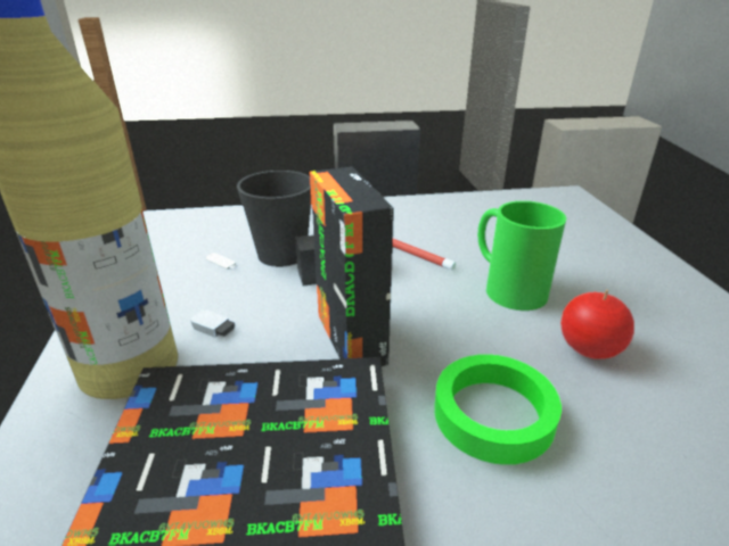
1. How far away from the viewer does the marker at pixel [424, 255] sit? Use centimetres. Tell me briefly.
64.9 centimetres.
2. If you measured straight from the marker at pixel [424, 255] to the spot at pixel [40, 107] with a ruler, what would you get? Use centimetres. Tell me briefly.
They're about 43.5 centimetres apart.
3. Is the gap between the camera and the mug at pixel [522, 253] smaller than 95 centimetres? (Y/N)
Y.
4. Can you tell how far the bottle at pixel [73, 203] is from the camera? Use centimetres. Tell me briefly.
Maybe 35.7 centimetres.
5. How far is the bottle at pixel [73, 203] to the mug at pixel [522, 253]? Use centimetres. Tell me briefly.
Around 40.3 centimetres.
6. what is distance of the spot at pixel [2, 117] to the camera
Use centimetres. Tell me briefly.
The spot at pixel [2, 117] sits about 32.7 centimetres away.
